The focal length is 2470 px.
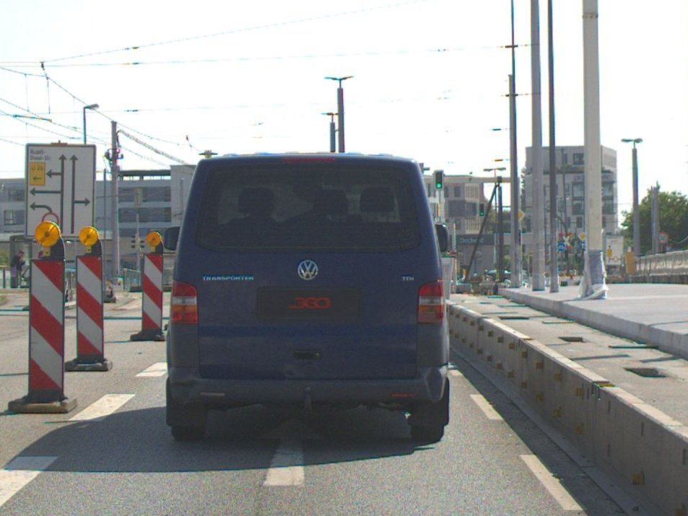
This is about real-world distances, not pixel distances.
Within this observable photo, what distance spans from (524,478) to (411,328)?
1.47 meters

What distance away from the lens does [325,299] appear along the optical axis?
1541 cm

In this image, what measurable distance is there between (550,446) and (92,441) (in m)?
3.07

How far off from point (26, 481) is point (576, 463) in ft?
11.5

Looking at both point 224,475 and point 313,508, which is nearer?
point 313,508

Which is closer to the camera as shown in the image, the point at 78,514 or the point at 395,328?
the point at 78,514

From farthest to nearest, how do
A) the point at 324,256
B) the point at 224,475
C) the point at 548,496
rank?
the point at 324,256 → the point at 224,475 → the point at 548,496

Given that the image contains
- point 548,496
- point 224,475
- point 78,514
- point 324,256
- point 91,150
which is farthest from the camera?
point 91,150

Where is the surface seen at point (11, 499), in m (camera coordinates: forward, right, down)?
(13.20, -1.77, 1.28)

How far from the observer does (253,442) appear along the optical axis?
54.0ft

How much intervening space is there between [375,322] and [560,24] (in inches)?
2327

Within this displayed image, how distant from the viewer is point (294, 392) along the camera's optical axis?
15.3 meters

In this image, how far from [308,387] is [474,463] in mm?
1128

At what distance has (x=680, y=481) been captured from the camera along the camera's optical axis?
1169 cm

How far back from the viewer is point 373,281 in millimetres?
15453

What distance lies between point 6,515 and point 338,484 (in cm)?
228

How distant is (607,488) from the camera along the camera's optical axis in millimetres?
13850

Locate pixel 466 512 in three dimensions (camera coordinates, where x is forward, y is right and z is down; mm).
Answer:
(12755, 628, 1303)

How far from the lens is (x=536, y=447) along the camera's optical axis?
53.8 feet

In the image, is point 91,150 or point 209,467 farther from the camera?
point 91,150

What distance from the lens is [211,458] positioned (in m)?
15.4

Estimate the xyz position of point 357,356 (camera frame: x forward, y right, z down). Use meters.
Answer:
(15.41, 0.09, 0.61)

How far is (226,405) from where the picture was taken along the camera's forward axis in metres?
15.4
